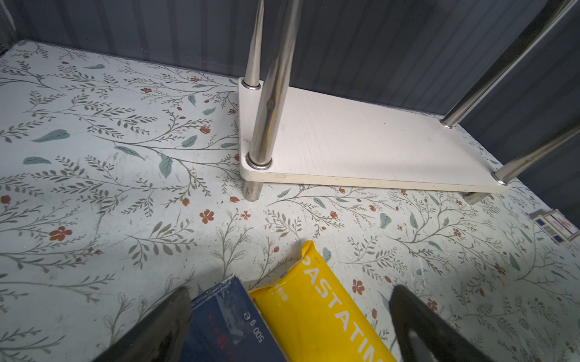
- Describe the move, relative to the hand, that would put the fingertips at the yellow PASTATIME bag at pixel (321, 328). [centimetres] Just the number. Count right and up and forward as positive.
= 2.9, -10.6, 4.7
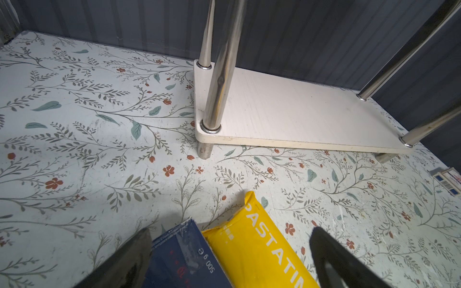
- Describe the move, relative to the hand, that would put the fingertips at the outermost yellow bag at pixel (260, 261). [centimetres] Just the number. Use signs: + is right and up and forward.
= 3.4, -10.4, 4.5
